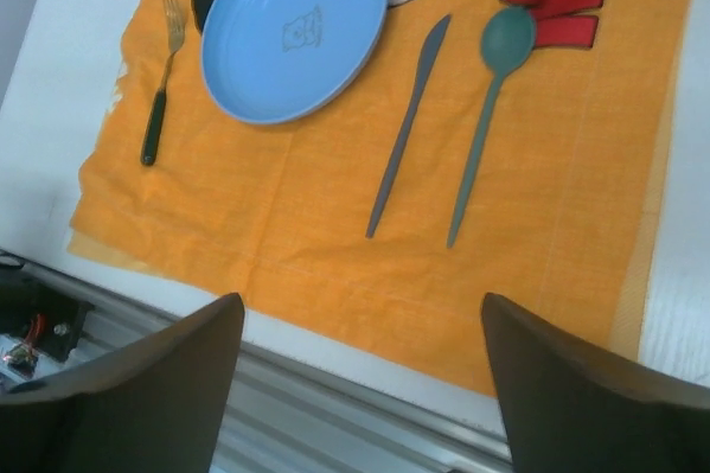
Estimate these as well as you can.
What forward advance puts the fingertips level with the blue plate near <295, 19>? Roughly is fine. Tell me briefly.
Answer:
Something like 0.36 meters.
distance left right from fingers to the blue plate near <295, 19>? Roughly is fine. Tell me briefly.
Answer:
0.06 meters to the left, approximately.
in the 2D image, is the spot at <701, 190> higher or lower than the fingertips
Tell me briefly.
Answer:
In the 2D image, the spot at <701, 190> appears higher than the fingertips.
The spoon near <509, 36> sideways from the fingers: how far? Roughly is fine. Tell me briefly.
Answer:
0.11 meters to the right, roughly.
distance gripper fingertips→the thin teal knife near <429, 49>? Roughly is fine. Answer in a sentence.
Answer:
That's about 0.29 meters.
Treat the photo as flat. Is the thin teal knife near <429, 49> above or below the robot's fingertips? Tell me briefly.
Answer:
In the photo, the thin teal knife near <429, 49> is above the robot's fingertips.
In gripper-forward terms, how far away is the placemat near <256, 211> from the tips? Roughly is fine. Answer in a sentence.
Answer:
It's 0.21 meters.
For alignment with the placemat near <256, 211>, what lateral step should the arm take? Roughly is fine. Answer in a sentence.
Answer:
It comes to 0.09 meters to the left.
